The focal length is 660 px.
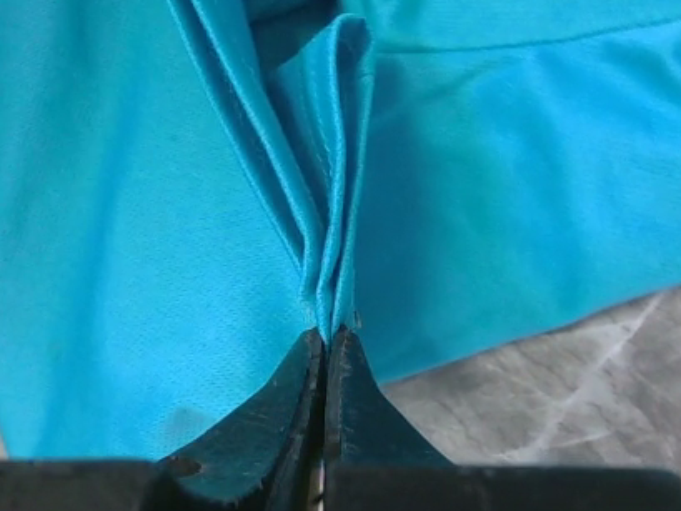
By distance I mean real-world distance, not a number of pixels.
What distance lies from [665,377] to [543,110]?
0.09m

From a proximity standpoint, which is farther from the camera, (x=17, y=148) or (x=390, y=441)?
(x=17, y=148)

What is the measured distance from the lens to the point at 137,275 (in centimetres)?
21.8

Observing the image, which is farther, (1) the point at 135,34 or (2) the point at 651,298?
(1) the point at 135,34

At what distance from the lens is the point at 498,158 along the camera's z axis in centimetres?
18.9

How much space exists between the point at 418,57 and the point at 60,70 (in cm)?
12.3

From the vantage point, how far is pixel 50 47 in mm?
225

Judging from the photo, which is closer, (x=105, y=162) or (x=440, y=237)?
(x=440, y=237)

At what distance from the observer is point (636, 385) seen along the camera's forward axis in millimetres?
190

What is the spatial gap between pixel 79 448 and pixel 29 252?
0.07 m

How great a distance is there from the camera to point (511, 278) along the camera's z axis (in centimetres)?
19.0

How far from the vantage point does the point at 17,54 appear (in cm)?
23.1

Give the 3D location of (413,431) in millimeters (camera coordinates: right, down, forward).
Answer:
(10, 24, 87)

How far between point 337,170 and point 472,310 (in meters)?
0.06

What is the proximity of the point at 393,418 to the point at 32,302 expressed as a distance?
18.8 cm

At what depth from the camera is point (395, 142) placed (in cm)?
19.6

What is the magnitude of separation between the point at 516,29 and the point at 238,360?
5.00 inches

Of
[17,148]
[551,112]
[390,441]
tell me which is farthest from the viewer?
[17,148]

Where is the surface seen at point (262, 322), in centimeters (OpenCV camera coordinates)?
(-2.3, 2.0, 19.8)

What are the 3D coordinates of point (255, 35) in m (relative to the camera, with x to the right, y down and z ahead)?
(-0.026, -0.068, 0.203)

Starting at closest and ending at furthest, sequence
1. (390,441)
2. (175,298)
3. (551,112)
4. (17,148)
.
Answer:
(390,441) < (551,112) < (175,298) < (17,148)

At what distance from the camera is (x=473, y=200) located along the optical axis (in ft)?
0.63

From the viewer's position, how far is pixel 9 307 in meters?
0.24
